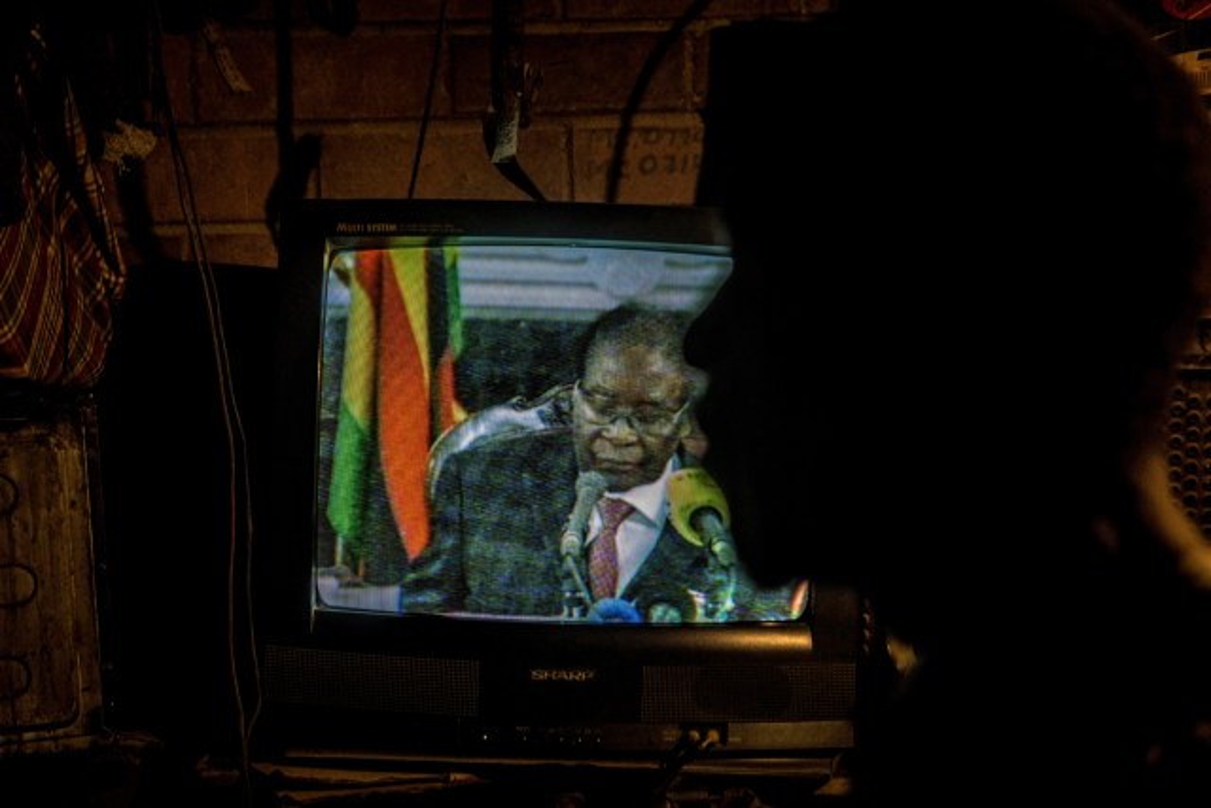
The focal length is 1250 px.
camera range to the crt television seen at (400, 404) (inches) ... 40.5
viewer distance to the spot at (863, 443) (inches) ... 29.4
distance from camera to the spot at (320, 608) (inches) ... 40.5
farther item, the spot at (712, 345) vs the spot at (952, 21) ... spot at (712, 345)
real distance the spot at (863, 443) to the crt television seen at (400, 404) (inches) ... 16.9
